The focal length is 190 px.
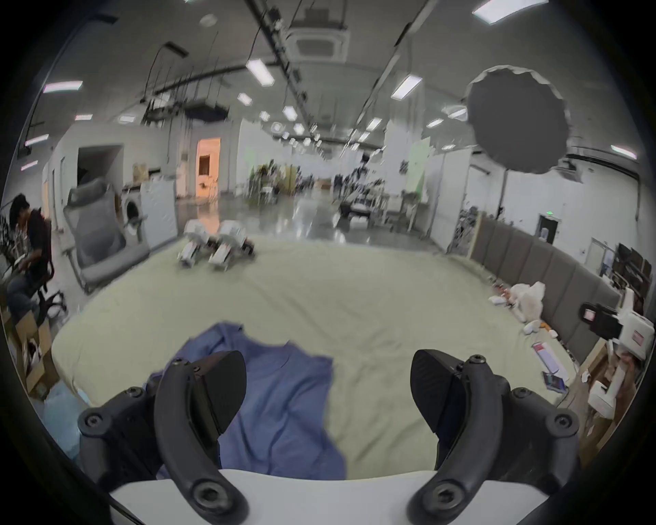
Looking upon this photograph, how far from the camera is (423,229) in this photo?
374.7 centimetres

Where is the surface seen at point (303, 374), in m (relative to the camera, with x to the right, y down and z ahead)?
(-0.049, 0.220, 0.339)

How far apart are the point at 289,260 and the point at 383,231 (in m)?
3.241

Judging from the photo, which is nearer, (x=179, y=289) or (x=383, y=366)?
(x=383, y=366)

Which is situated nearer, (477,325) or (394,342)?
(394,342)

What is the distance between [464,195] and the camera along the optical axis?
2314mm

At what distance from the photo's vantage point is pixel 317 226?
3.548m

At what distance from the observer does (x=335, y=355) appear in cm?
42.0

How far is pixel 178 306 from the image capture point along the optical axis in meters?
0.473

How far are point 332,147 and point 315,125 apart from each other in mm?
1157

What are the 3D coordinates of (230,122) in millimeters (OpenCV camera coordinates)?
(-3499, -5031, 5162)

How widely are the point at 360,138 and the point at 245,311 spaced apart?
7.737 m

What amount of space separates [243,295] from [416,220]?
4.432m

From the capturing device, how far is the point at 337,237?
306.9 centimetres

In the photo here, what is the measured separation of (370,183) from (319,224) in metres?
1.468

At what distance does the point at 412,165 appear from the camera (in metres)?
3.861

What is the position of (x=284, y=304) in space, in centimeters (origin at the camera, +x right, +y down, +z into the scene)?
(-13.7, 12.7, 58.0)

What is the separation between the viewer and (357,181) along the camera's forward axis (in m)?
3.981

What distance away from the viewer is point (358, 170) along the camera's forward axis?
3.843 meters

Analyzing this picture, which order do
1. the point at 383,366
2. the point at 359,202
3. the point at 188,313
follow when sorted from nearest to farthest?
the point at 383,366, the point at 188,313, the point at 359,202

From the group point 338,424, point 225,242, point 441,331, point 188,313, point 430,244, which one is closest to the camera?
point 338,424

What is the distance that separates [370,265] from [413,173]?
155.36 inches

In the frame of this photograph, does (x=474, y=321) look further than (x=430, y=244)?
No
